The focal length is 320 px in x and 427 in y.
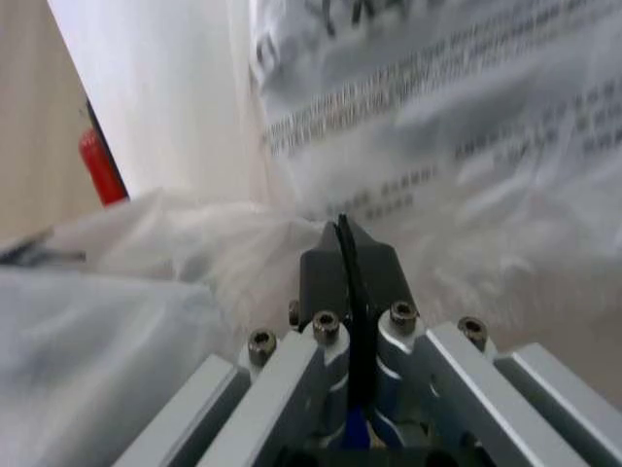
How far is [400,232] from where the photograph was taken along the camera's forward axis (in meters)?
0.144

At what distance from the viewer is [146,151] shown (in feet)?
1.902

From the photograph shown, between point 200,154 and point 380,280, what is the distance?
38.8cm

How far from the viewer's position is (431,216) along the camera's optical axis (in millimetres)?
138

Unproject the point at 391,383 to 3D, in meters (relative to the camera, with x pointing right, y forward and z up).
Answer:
(0.024, 0.089, -0.032)

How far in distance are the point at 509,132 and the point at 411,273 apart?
58mm

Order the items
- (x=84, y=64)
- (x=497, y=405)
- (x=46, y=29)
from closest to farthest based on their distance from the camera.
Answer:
(x=497, y=405)
(x=84, y=64)
(x=46, y=29)

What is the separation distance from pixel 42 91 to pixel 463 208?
7.229 ft

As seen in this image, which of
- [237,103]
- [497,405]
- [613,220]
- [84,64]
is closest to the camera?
[497,405]

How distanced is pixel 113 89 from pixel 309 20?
0.596 meters

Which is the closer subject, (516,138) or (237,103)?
(516,138)

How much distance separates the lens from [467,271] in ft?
0.442

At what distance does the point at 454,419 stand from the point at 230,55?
1.048ft

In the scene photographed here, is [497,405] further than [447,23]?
No

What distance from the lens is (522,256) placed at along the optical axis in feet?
0.421

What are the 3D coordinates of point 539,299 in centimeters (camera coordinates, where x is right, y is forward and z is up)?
(9.7, 13.0, -2.1)

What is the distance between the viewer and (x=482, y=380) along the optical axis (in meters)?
0.065

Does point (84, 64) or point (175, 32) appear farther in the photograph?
point (84, 64)

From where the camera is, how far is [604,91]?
0.109 meters

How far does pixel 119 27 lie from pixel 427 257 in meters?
0.539

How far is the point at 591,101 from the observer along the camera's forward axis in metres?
0.111

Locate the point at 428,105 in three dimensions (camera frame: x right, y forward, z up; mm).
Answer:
(49, 128, 39)

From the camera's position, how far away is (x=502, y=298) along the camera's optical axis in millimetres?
131
